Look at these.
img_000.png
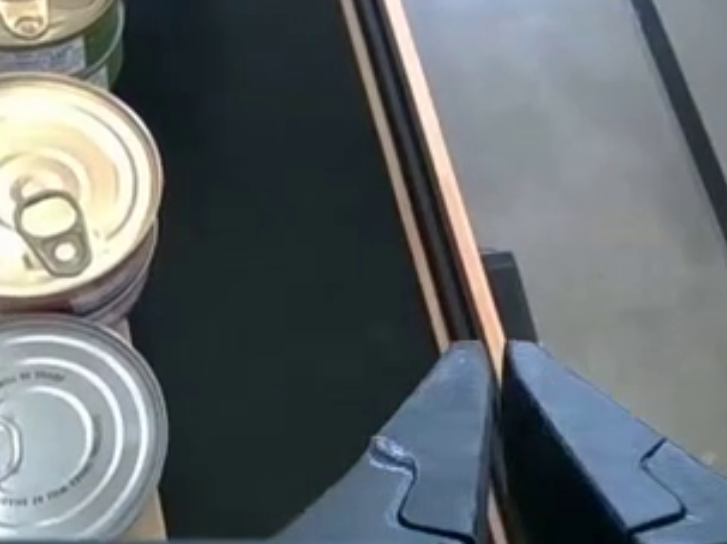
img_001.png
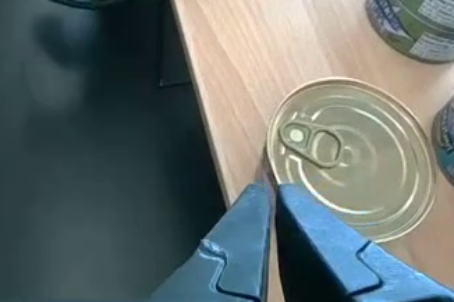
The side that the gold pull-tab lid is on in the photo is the right.
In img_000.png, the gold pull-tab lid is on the left.
